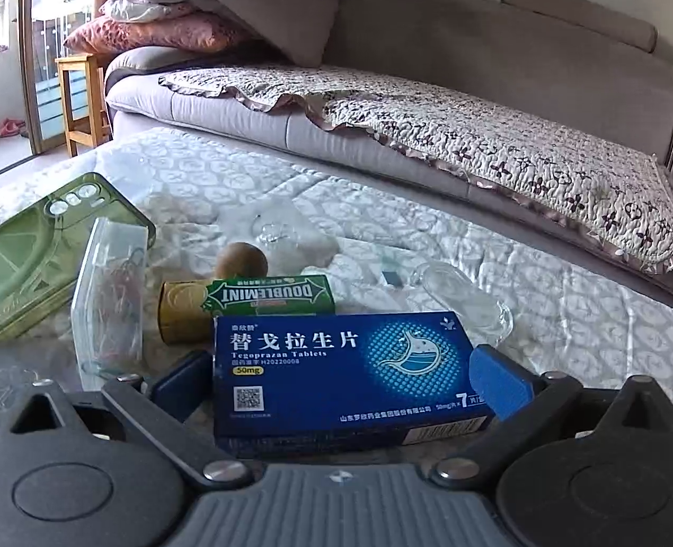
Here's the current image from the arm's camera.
(1) I need to know: is point <258, 26> nearer the camera than the blue tablet box at <346, 375> is?
Solution: nope
(2) How far back from the lens is point <615, 458>? I need it in cm.
Solution: 5.1
(3) Q: distance between the blue tablet box at <346, 375> and point <548, 330>? I need it in cm.
Solution: 10.4
(4) Q: distance between point <565, 223> and point <532, 433>? I need it in cm.
Solution: 48.2
(5) From this vantage point, how far off is point <532, 433>? I need it in cm.
Solution: 6.6
(6) How much larger is the depth of point <565, 223> than that of point <217, 289>? I need it in cm.
Solution: 32.1
(7) Which is the far one, point <283, 78> or point <548, 330>?
Solution: point <283, 78>
